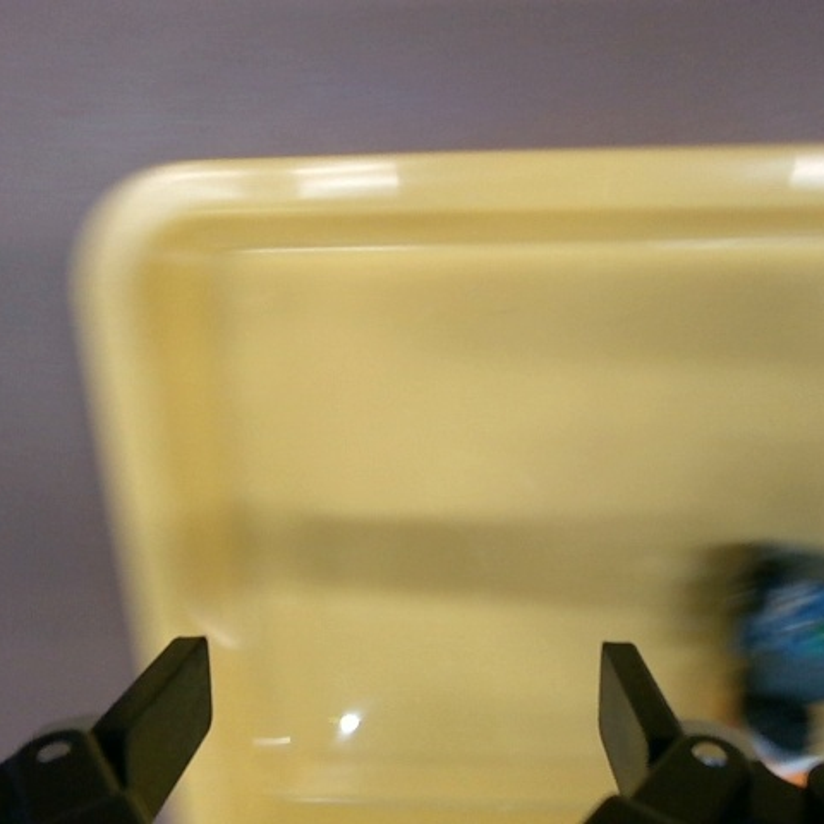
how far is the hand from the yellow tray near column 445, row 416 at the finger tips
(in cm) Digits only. 7.7
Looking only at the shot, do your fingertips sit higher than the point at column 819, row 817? yes
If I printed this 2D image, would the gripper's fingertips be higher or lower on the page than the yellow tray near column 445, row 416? lower
